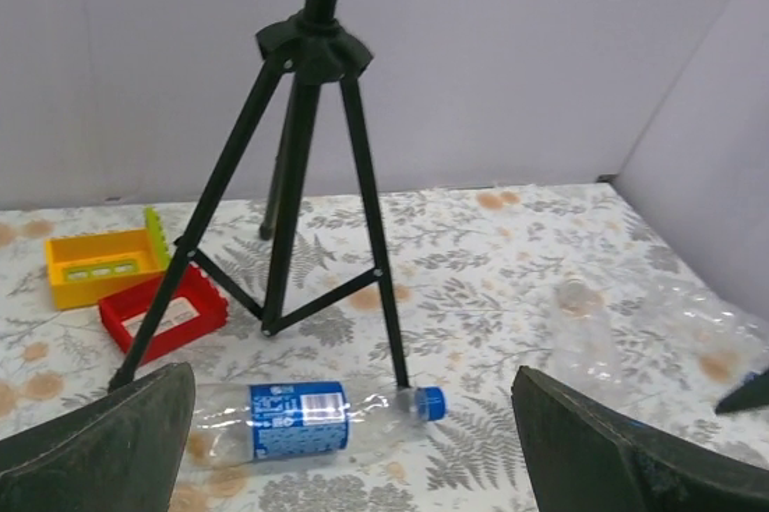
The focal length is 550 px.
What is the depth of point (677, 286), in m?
0.74
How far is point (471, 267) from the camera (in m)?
0.68
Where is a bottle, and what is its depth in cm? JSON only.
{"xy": [244, 423], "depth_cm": 41.9}
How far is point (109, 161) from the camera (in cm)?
59.0
